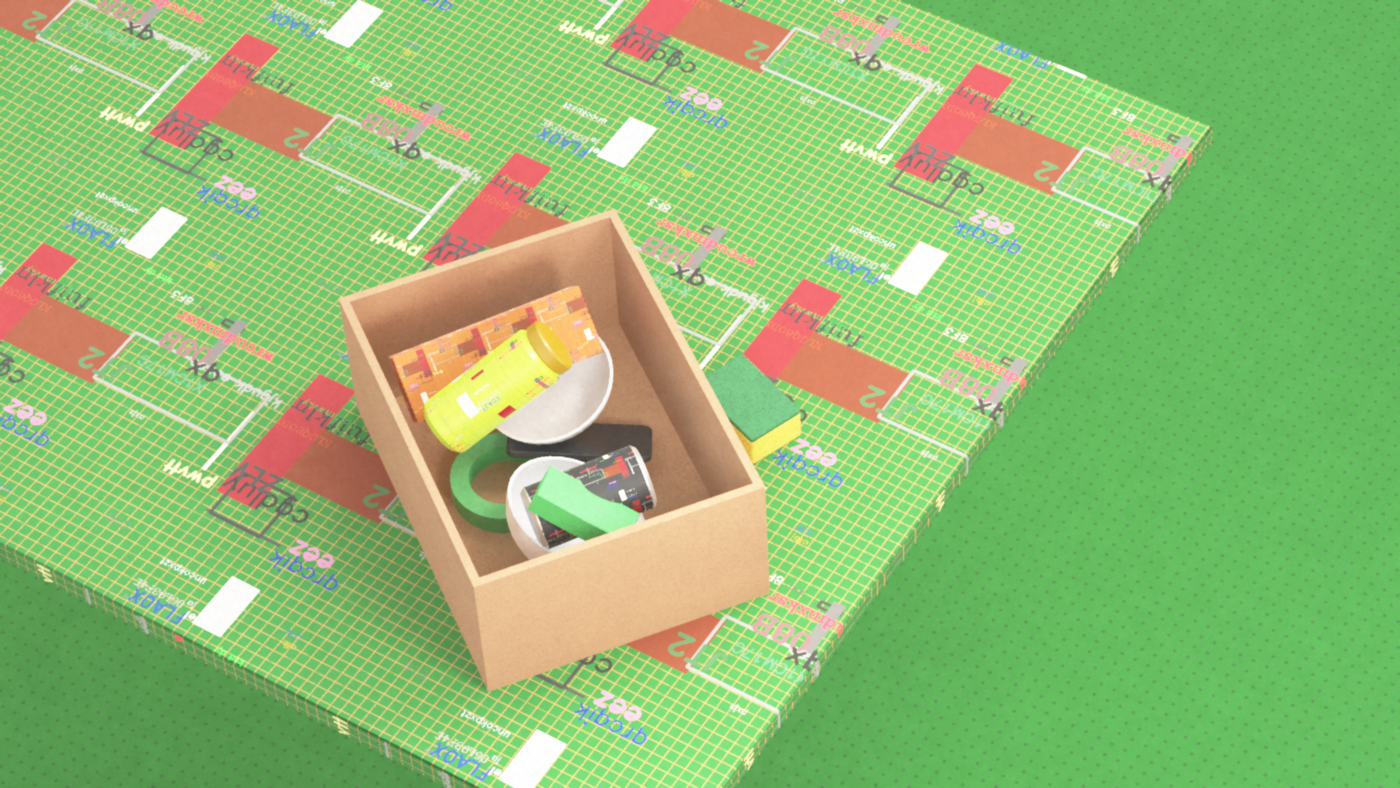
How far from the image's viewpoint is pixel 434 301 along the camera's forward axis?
406.7 centimetres

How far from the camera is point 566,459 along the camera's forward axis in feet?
13.160

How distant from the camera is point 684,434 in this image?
4073 millimetres

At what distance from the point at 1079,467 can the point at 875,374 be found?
1.119 m

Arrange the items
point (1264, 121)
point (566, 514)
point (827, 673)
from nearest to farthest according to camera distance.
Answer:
point (566, 514) < point (827, 673) < point (1264, 121)

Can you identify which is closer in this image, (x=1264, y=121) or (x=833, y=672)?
(x=833, y=672)

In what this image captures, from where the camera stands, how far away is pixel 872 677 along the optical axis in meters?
5.014

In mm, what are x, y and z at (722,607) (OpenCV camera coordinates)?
(22, 213, 3959)

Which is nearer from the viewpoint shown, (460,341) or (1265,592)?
(460,341)

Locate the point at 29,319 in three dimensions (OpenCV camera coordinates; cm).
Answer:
(-71.6, -8.0, 424.8)

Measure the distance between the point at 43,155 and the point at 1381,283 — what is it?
1.935 metres

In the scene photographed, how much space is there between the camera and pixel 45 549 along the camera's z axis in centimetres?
404.6

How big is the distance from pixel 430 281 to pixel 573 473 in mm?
280

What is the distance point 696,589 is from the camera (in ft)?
12.861

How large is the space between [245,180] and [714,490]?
2.302ft

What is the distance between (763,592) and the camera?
396.8 centimetres

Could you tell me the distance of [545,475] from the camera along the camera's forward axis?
12.743 ft
